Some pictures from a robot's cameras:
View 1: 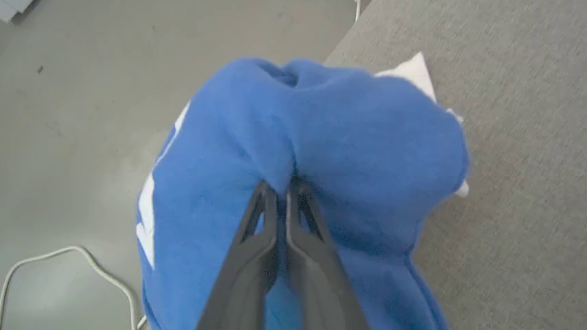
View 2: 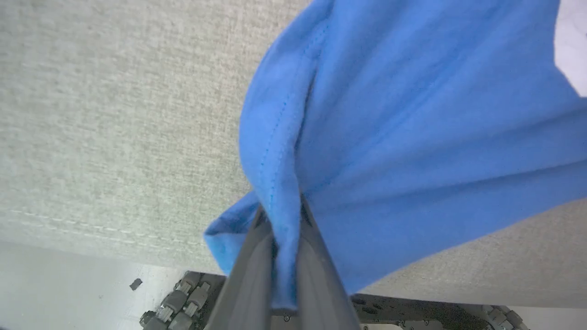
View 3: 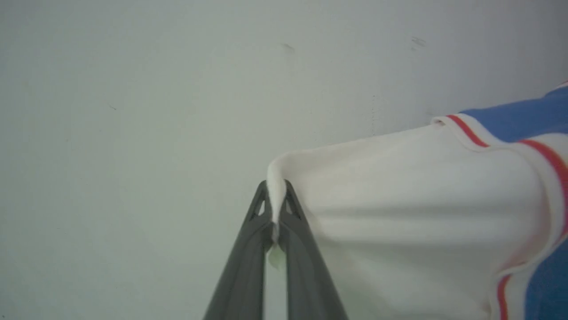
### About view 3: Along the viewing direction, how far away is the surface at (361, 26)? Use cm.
About 28.4 centimeters from the camera.

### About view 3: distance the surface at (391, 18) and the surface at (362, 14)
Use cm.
They're about 3.7 centimeters apart.

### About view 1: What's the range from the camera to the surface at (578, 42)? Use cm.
20.6 centimeters, roughly.

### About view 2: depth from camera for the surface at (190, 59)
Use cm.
Around 9.3 centimeters.

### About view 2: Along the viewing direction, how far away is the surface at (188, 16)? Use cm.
Around 9.1 centimeters.

